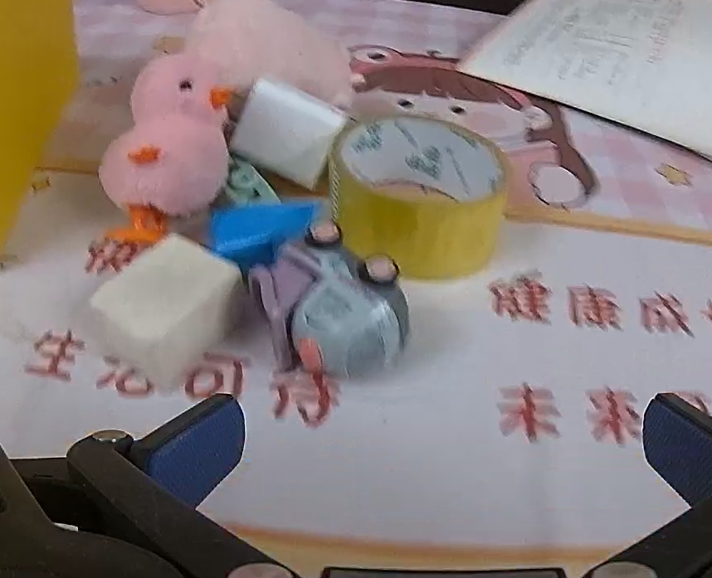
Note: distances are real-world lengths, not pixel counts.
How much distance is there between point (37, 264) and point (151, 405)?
11.0cm

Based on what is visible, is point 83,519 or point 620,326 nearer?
point 83,519

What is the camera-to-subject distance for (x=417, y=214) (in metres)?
0.266

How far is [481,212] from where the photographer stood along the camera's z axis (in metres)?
0.269

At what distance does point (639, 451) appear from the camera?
222mm

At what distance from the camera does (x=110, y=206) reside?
1.035 feet

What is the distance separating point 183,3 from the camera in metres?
0.524

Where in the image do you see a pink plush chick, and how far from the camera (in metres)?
(168, 149), 0.253 metres

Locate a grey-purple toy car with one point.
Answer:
(339, 320)

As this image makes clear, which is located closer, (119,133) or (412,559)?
(412,559)

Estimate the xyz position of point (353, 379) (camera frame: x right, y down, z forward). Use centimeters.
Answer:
(-0.1, 3.6, 24.5)

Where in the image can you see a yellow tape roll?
(417, 191)

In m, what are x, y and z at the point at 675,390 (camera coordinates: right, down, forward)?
(0.138, 0.046, 0.243)

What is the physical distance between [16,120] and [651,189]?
0.384 metres

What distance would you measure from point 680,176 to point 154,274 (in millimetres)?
335

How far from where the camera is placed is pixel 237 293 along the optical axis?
0.249 meters

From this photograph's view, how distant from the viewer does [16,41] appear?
288 mm

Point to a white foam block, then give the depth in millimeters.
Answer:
(163,315), 226 millimeters

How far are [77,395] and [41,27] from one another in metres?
0.238

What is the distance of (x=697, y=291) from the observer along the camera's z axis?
290mm

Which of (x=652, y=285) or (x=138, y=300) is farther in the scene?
(x=652, y=285)
